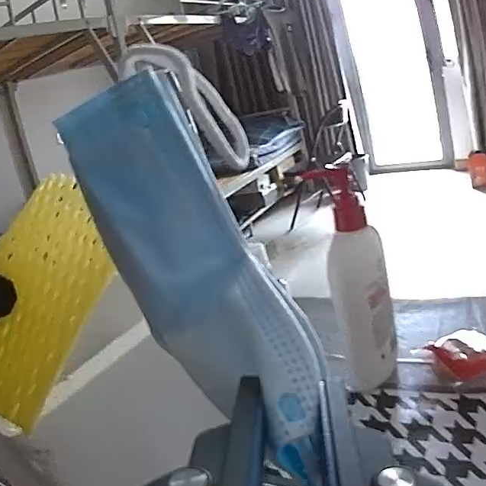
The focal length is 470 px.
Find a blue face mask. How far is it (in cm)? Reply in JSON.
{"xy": [210, 304], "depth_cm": 12.0}
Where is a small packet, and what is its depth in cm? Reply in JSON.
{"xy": [469, 355], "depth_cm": 38.0}
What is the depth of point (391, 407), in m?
0.38
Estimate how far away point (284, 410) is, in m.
0.11
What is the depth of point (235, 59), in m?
3.85
